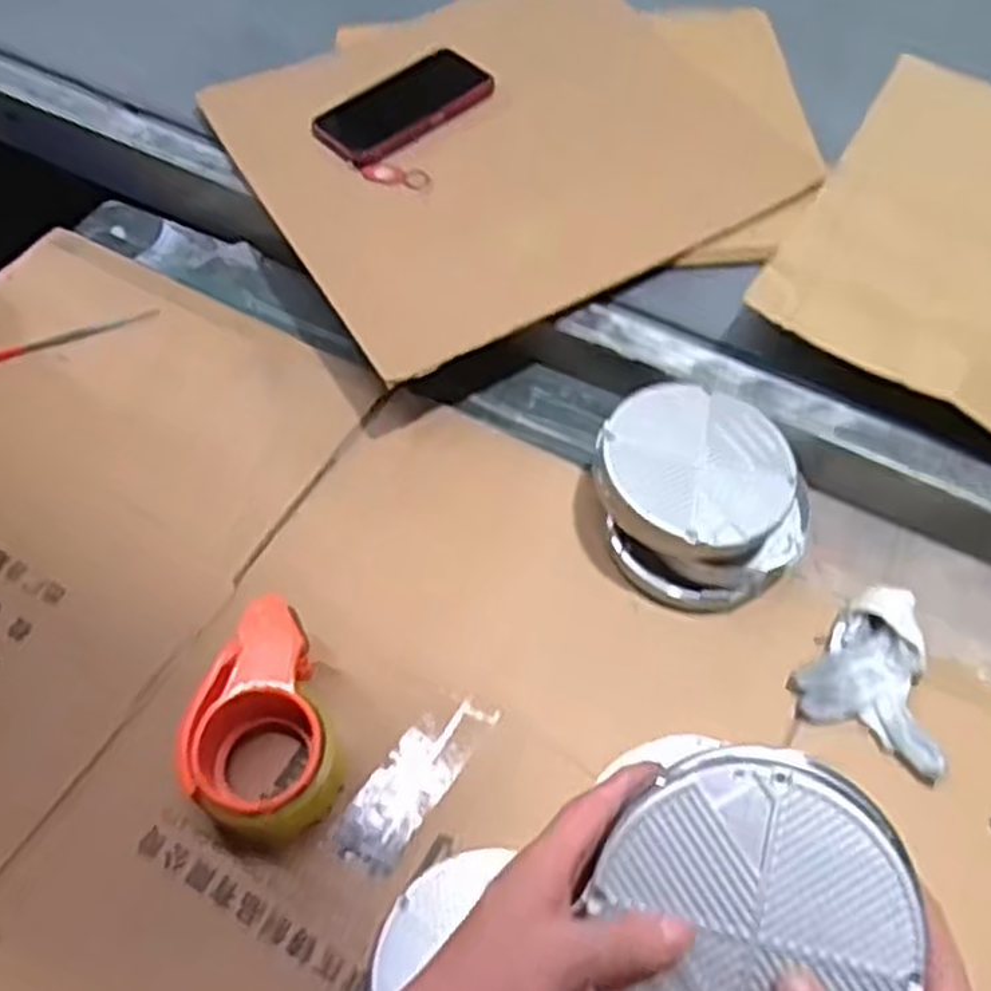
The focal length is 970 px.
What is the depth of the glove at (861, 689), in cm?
68.5
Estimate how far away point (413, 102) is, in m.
0.90
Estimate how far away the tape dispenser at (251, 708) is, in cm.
63.2
